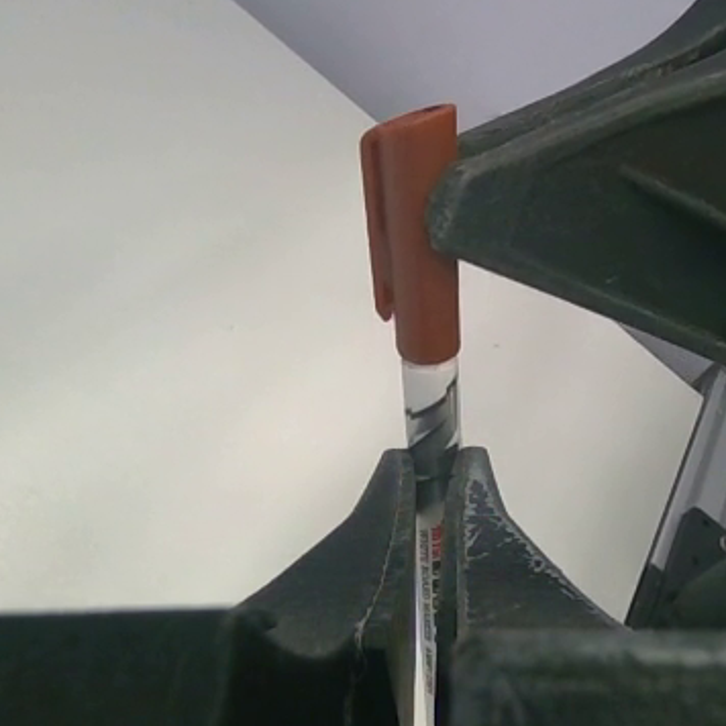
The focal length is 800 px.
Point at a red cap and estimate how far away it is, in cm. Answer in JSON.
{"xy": [406, 151], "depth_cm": 11.7}
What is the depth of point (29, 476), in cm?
35.6
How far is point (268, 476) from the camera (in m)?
0.422
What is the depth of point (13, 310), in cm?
40.4
